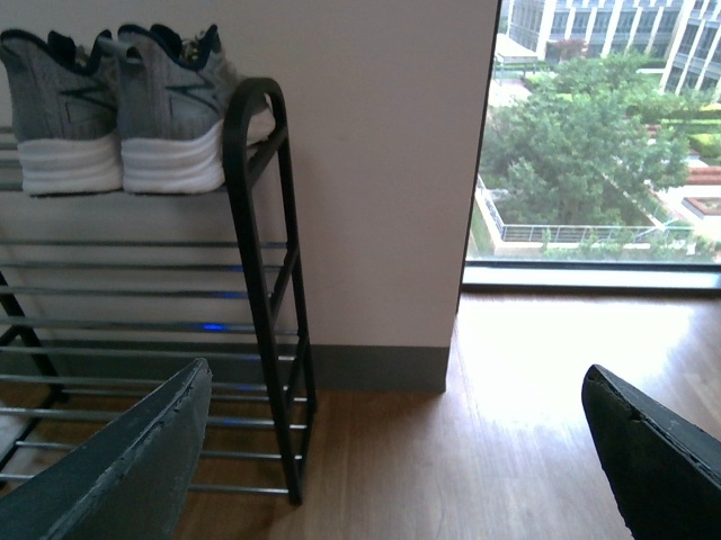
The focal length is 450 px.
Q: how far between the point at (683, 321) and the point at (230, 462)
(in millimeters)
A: 1022 millimeters
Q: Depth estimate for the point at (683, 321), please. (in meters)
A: 1.027 meters
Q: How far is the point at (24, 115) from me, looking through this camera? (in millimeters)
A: 350 millimeters
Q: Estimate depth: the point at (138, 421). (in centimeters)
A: 7.7 centimeters
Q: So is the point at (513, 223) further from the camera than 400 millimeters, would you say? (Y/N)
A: Y
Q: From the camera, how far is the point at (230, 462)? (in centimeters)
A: 69.9 centimeters
